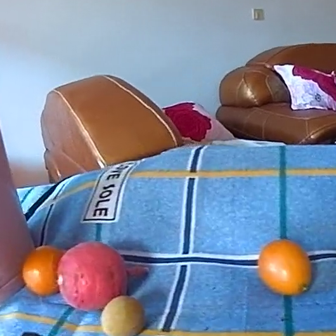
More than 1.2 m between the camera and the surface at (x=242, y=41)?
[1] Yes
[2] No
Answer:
[1] Yes
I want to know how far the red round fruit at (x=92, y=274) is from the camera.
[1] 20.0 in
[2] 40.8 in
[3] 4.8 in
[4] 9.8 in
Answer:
[4] 9.8 in
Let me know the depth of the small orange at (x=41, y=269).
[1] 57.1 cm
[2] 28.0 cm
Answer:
[2] 28.0 cm
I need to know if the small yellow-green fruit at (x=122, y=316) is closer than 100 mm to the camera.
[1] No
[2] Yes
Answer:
[1] No
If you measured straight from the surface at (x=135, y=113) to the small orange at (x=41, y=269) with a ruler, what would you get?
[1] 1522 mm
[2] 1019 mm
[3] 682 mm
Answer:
[2] 1019 mm
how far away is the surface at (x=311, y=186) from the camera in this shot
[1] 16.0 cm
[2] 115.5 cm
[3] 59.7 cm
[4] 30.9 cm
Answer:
[4] 30.9 cm
